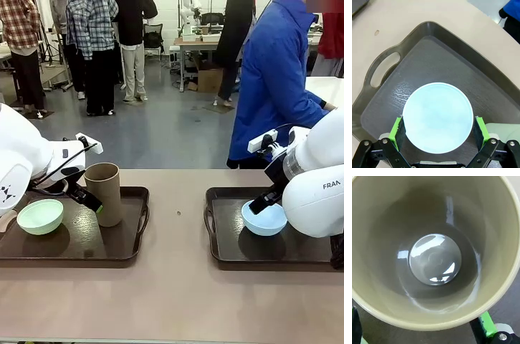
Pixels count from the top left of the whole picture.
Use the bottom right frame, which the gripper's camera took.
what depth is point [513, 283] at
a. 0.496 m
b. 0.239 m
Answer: b
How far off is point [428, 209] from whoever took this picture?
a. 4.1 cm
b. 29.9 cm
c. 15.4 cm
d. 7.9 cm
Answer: c
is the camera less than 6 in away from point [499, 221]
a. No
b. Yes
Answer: b
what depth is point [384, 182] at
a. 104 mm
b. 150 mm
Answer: a
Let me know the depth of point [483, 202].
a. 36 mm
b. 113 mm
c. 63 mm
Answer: b
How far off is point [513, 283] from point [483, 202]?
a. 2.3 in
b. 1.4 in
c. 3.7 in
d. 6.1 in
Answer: d
